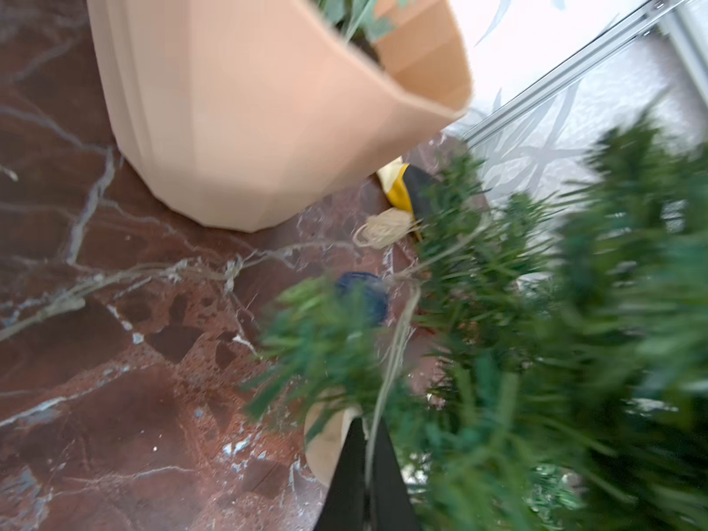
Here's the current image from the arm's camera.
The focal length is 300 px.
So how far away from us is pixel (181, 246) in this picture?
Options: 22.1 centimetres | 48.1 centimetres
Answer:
22.1 centimetres
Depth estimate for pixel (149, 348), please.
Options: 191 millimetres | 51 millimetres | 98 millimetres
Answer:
191 millimetres
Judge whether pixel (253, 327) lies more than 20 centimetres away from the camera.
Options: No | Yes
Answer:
Yes
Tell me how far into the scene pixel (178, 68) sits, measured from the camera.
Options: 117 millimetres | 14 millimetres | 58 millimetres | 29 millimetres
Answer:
117 millimetres
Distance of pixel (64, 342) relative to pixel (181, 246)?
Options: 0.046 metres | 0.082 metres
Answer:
0.082 metres
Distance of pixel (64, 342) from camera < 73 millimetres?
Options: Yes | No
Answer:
No
